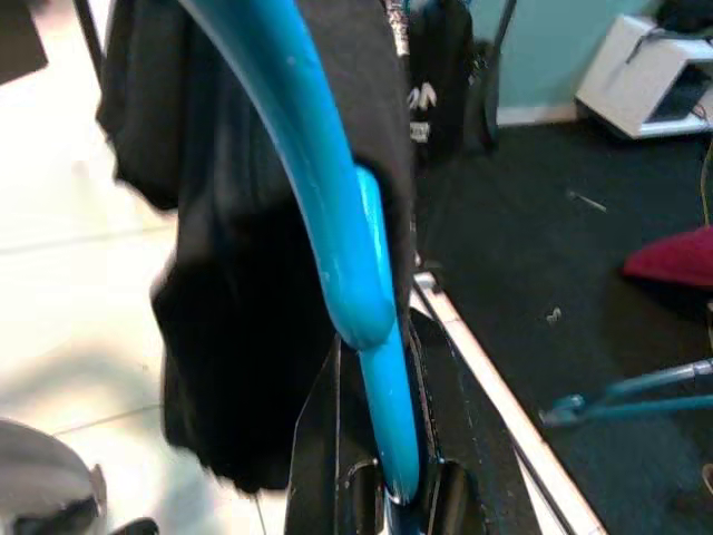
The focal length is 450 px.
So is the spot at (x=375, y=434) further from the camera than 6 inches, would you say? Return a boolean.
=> False
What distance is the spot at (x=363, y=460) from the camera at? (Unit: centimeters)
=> 6.6
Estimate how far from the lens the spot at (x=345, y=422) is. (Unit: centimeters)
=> 6.9
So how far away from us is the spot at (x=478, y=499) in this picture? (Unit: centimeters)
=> 6.2
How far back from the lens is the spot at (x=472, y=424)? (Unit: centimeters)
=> 7.0
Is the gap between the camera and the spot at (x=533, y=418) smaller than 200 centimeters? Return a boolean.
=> True
